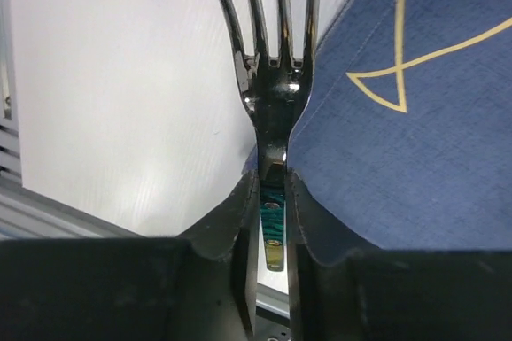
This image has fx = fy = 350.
### To reach the fork at (275, 80), which is stationary, would the cloth at (425, 143) move closer to the camera or farther from the camera?
closer

### left or right: gripper position relative to the cloth at (425, 143) in the image?
left

### From the camera's view, to reach the cloth at (425, 143), which way must the fork at (275, 80) travel horizontally?
right

### Tell me if the fork at (275, 80) is up or down from the cloth at (425, 143) in this photo.
up

